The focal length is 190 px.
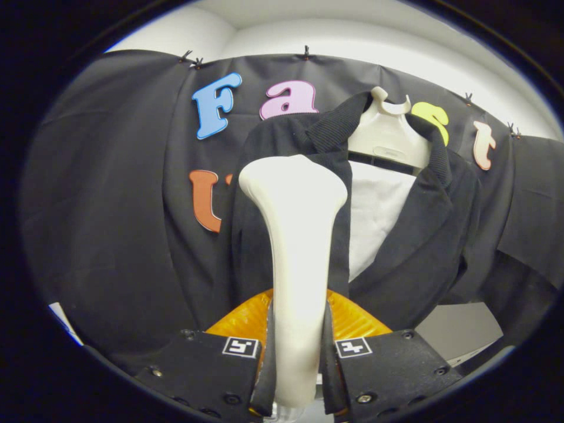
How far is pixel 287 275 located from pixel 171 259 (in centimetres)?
99.7

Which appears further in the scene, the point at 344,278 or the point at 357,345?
the point at 344,278

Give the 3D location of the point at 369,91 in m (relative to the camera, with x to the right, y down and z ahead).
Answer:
(0.129, -0.219, 0.222)

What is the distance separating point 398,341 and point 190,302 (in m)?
1.28

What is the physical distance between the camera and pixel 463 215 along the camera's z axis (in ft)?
0.64

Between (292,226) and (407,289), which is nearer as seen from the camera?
(292,226)

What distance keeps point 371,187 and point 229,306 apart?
0.34 metres

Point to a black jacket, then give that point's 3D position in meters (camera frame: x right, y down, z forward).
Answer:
(420, 235), at (0.178, 0.034, 0.202)

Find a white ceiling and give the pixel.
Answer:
(332, 30)

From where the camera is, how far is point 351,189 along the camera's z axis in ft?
0.74

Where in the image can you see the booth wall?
[109, 194]

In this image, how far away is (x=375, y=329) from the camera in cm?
7.5

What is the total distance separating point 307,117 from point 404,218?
0.21m

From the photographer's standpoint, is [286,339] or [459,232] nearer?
[286,339]

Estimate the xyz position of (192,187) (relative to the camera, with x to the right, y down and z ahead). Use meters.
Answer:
(-0.414, -0.127, 0.814)

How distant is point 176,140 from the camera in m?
0.75

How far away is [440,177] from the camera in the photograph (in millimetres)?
191

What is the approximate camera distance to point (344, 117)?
22.1 cm

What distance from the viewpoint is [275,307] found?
107 millimetres

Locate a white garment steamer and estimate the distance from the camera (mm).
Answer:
(296,247), 115 mm

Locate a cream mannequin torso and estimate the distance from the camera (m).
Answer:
[385, 141], 0.225 m

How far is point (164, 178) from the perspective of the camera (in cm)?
77.4
